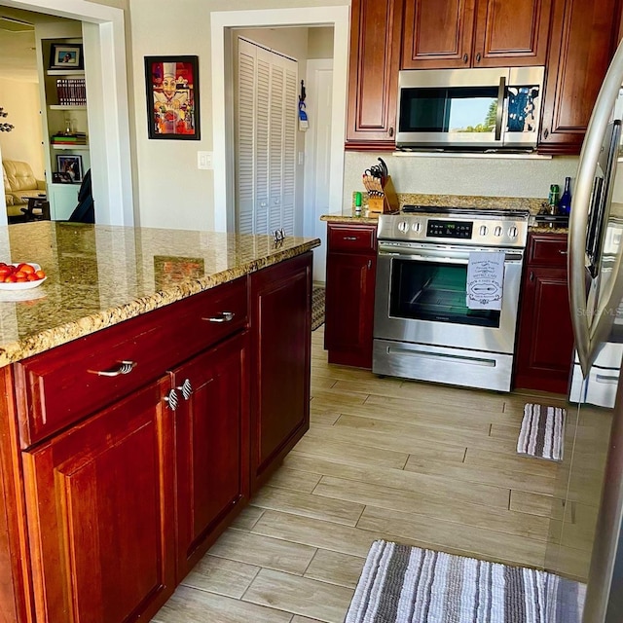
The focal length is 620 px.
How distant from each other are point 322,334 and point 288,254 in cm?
237

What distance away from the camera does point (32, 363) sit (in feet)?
3.45

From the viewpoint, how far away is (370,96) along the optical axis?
3615 mm

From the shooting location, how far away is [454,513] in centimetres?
224

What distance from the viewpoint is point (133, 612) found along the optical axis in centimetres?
145

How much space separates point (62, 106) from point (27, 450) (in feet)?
16.1

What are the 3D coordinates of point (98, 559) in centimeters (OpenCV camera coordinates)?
(-44, 52, 129)

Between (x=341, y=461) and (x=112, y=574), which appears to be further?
(x=341, y=461)

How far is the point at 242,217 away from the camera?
4934 millimetres

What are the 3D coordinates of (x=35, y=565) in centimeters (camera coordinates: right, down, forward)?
(-50, 46, 112)

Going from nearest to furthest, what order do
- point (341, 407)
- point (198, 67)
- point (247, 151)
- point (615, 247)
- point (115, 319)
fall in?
point (615, 247) < point (115, 319) < point (341, 407) < point (198, 67) < point (247, 151)

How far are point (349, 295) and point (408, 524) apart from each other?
1.69 metres

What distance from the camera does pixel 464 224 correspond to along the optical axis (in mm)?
3244

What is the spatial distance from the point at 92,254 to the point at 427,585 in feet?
4.73

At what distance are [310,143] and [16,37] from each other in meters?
3.98

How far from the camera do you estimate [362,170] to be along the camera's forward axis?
13.3ft

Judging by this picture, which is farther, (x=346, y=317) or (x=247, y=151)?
(x=247, y=151)

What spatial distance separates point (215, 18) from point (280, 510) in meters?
3.27

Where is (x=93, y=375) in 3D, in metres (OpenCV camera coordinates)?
(-0.43, 0.13, 1.21)

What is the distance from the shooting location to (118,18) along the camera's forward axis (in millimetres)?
4129

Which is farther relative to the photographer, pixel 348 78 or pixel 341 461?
pixel 348 78

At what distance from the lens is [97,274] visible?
160 cm

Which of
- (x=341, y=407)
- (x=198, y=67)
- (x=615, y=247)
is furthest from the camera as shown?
(x=198, y=67)
